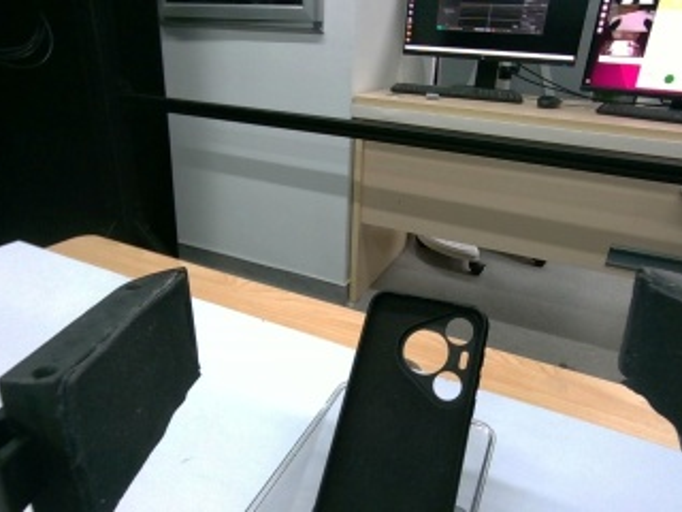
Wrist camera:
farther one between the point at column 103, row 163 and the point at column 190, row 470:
the point at column 103, row 163
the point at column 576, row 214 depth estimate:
1.27 m
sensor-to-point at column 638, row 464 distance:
0.33 m
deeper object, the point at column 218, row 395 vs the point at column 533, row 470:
the point at column 218, row 395
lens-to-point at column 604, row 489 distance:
0.31 m
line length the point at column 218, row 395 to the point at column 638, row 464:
0.33 m
